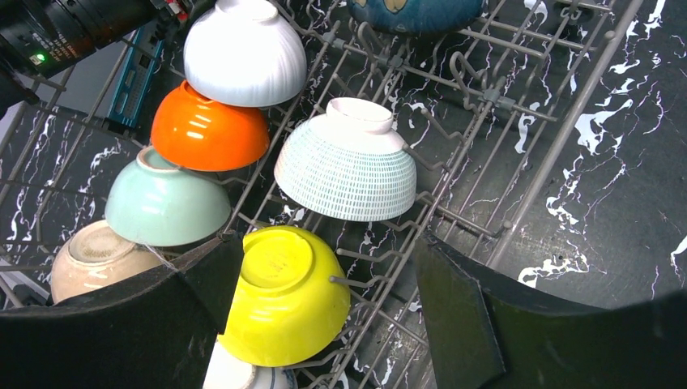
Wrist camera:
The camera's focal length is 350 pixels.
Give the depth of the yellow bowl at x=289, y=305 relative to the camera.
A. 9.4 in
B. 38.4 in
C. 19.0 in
A. 9.4 in
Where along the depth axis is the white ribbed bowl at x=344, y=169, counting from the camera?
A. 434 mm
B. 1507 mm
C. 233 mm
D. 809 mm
C. 233 mm
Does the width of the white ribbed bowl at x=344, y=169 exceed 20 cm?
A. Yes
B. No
B. No
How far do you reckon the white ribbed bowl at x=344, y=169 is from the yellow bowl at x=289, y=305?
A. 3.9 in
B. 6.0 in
A. 3.9 in
